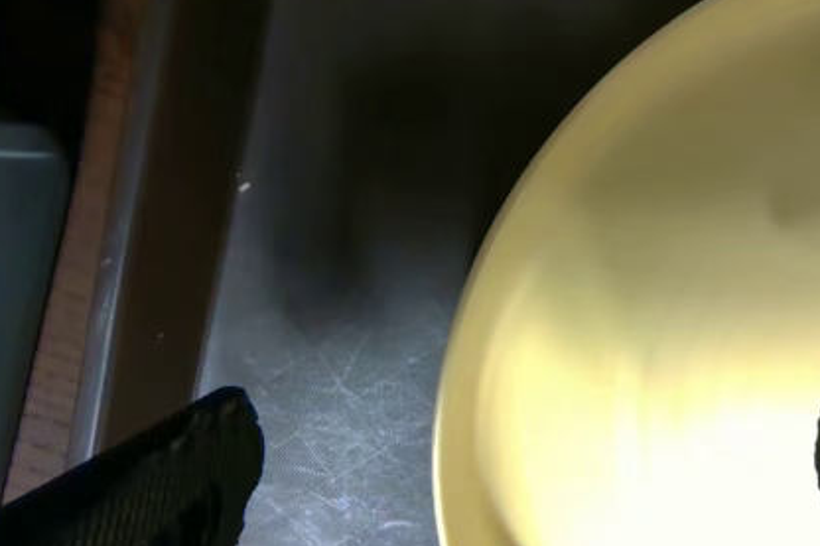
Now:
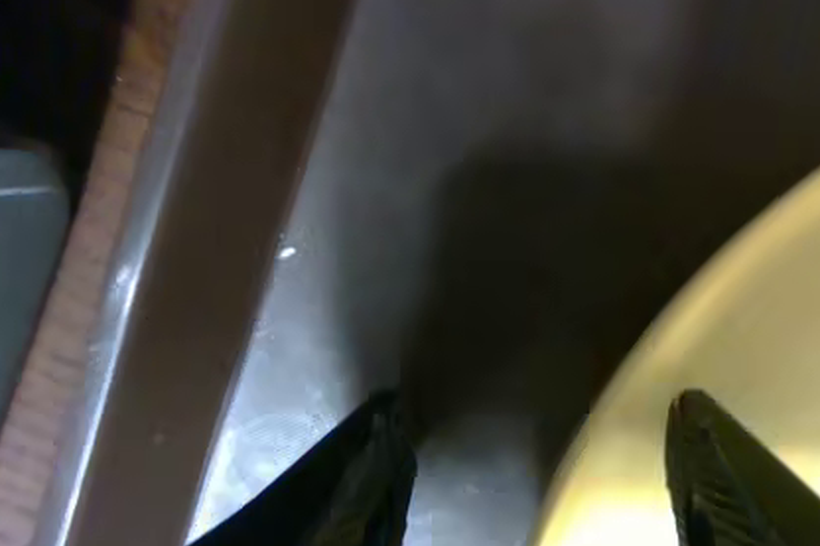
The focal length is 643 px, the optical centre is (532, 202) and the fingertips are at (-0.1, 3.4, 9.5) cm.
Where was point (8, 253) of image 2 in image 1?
[26, 207]
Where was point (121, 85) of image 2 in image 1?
[100, 76]
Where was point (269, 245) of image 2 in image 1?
[230, 184]
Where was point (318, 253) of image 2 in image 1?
[267, 186]
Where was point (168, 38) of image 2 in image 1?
[133, 35]
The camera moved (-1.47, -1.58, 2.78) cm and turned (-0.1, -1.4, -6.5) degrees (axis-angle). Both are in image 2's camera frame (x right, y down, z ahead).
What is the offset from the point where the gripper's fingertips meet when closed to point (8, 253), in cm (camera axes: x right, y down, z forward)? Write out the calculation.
Same point in image 1: (26, 207)
Lens distortion: small
Without the rotation = (26, 207) rotated by (0.1, 1.4, 6.5) degrees = (54, 150)
Disparity in y = 150 - 253 = -103 px
Pixels from centre = 150 - 202 = -52 px
Depth = (focal length * move down - pixels from centre * move ahead) / disparity = (643 * (-1.58) - (-52) * 2.78) / (-103) = (-1015.94 - (-144.56)) / (-103) = -871.38 / (-103) = 8.5 cm
Right of the camera = (x - centre x) * depth / focal length = (8 - 532) * 8.5 / 643 = -6.9 cm
Down from the camera = (y - centre y) * depth / focal length = (253 - 202) * 8.5 / 643 = 0.7 cm
From the fingertips = (right, down, depth) - fingertips = (-6.9, 0.7, 8.5) - (-0.1, 3.4, 9.5) = (-6.8, -2.7, -1.0) cm
Between the fingers? no
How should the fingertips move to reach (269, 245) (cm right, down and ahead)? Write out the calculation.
Same point in image 1: (230, 184)
Lens distortion: small
Without the rotation = (230, 184) rotated by (0.1, 1.4, 6.5) degrees = (253, 150)
Disparity in y = 150 - 245 = -95 px
Pixels from centre = 150 - 202 = -52 px
Depth = (focal length * move down - pixels from centre * move ahead) / disparity = (643 * (-1.58) - (-52) * 2.78) / (-95) = (-1015.94 - (-144.56)) / (-95) = -871.38 / (-95) = 9.2 cm
Right of the camera = (x - centre x) * depth / focal length = (269 - 532) * 9.2 / 643 = -3.8 cm
Down from the camera = (y - centre y) * depth / focal length = (245 - 202) * 9.2 / 643 = 0.6 cm
From the fingertips = (right, down, depth) - fingertips = (-3.8, 0.6, 9.2) - (-0.1, 3.4, 9.5) = (-3.7, -2.8, -0.3) cm
Between the fingers? no
